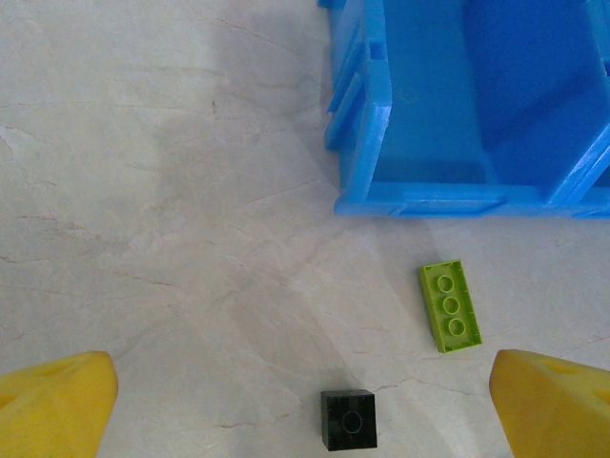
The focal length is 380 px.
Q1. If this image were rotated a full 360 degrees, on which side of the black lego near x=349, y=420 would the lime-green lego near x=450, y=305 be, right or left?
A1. Right.

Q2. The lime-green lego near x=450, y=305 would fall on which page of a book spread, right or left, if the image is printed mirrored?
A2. Left.

